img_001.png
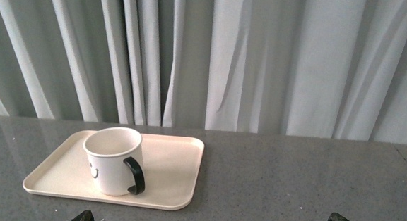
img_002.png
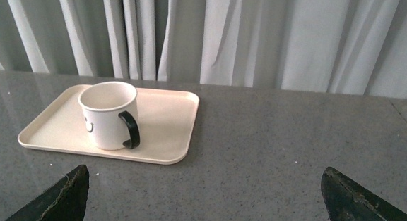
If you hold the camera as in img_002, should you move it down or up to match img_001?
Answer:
up
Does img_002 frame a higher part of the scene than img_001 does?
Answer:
no
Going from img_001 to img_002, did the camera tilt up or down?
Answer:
down
